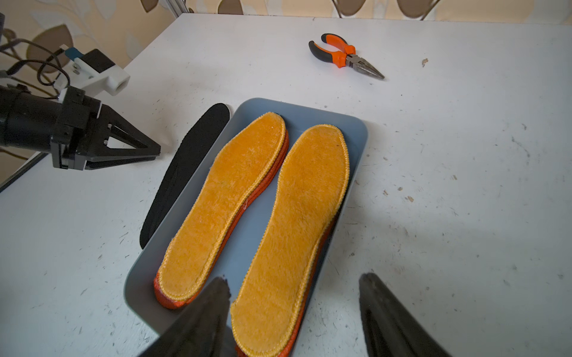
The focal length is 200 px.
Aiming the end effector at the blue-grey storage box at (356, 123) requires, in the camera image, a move up.
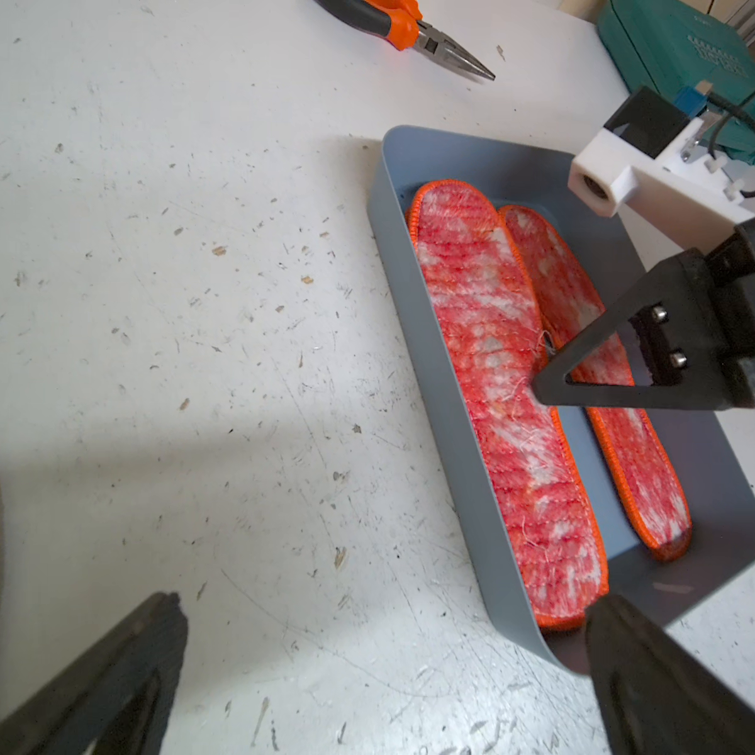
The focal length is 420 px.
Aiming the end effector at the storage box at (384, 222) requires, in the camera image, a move up.
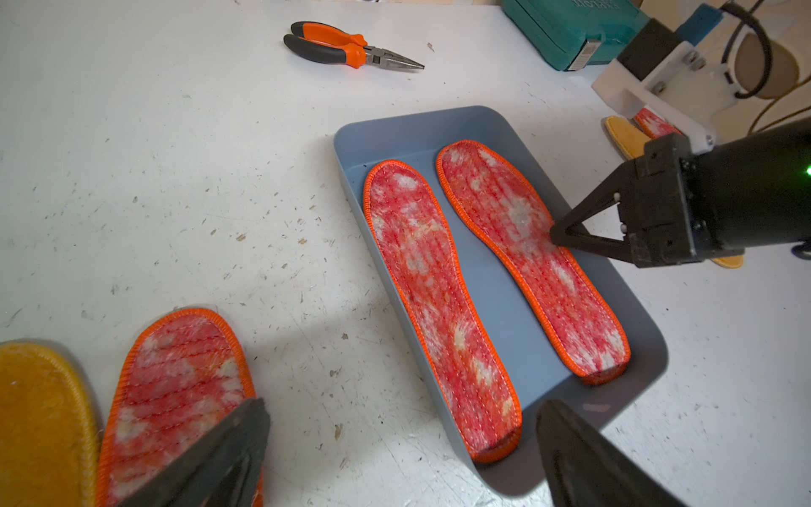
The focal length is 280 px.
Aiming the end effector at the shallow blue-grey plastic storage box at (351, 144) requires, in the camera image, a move up.
